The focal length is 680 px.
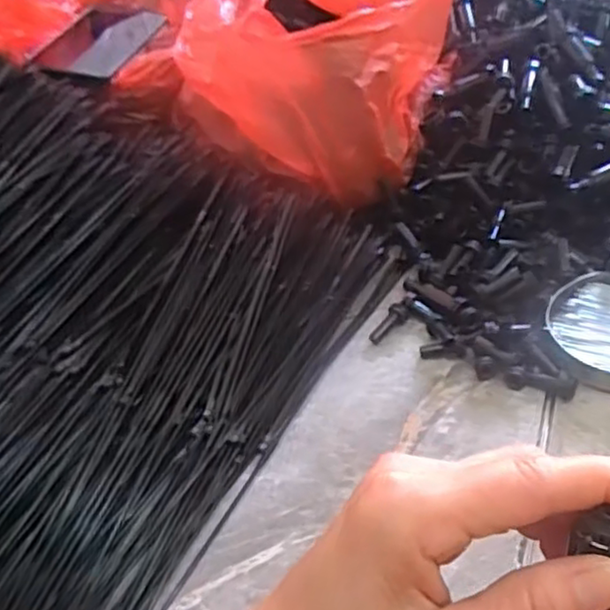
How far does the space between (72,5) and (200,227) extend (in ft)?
1.214

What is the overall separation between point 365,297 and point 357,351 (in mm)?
58

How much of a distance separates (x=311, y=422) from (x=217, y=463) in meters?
0.075

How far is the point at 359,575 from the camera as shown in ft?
0.579

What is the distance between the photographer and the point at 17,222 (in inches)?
23.12

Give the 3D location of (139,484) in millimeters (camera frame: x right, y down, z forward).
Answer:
(-110, 126, 483)

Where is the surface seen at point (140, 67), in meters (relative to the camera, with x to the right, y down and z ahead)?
(-0.144, -0.214, 0.747)

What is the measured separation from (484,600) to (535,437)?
31.9cm

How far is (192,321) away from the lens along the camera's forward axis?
0.544 meters

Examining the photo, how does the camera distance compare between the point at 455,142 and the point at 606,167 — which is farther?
the point at 455,142

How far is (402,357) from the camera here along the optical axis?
54.8 centimetres

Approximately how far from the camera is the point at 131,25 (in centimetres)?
96.8

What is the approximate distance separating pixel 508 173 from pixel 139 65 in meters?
0.368

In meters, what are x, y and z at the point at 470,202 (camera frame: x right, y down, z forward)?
(0.148, -0.086, 0.604)

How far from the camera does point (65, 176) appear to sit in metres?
0.608

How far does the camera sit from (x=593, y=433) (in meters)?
0.457

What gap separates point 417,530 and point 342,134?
0.497 metres

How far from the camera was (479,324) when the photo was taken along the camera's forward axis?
540mm

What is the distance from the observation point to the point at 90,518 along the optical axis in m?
0.468
